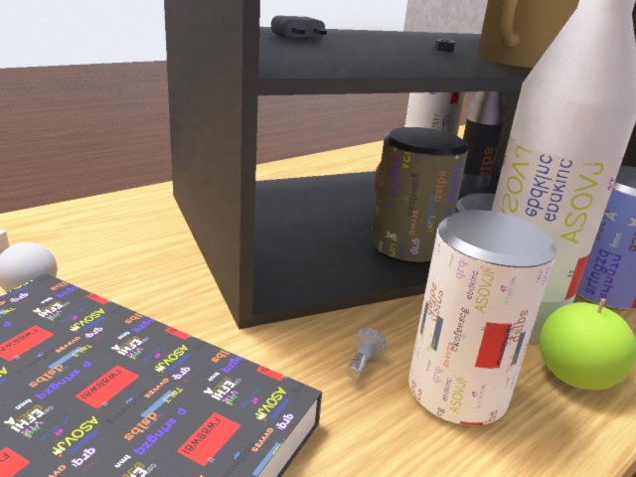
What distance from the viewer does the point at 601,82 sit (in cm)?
33.5

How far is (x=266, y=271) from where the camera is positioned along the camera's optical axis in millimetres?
468

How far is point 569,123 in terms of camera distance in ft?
1.135

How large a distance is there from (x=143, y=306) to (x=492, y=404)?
0.266 meters

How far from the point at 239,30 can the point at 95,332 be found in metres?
0.210

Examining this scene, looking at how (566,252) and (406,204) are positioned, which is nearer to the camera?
(566,252)

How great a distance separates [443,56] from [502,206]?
16.2cm

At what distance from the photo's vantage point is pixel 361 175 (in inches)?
27.57

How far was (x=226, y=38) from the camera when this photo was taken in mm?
347

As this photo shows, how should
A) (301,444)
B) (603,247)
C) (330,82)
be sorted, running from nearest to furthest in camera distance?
1. (301,444)
2. (330,82)
3. (603,247)

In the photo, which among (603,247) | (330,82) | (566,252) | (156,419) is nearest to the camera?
(156,419)

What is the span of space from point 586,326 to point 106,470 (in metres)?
0.298

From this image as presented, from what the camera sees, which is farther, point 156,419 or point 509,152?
point 509,152

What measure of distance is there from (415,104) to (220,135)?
424 millimetres

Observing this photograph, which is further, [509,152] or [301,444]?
[509,152]

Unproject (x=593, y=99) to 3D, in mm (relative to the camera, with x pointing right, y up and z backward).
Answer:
(171, 86, -337)

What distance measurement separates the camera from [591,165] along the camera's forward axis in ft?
1.162

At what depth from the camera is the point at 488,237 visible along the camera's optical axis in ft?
0.993

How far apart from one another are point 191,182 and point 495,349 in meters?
0.322

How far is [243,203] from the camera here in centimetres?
36.3

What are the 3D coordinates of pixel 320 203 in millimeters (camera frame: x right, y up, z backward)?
(3, 40, -610)

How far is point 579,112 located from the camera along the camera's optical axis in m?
0.341

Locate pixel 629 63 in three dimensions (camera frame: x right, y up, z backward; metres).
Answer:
(0.194, 0.109, -0.338)
